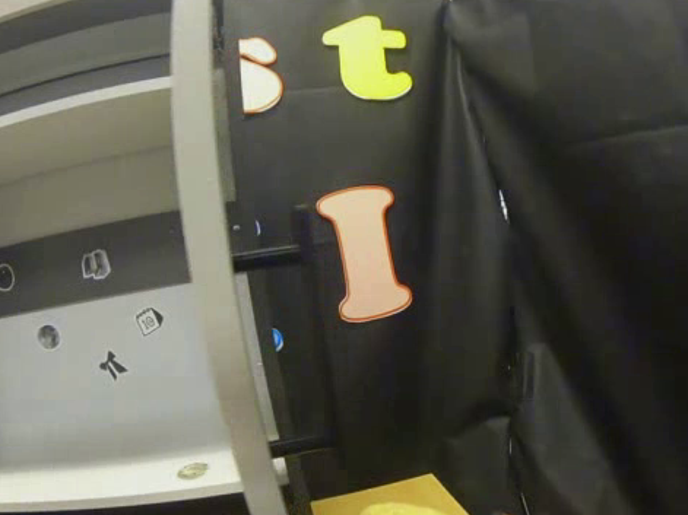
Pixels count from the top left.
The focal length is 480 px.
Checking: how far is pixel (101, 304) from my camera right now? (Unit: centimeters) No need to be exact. 60 centimeters
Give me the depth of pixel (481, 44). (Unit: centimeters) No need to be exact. 90 centimeters
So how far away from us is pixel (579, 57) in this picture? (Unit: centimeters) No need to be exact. 65 centimeters
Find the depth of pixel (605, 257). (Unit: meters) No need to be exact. 0.71 meters
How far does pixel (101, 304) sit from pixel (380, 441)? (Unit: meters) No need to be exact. 0.64 meters
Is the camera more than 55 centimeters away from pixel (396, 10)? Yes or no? yes
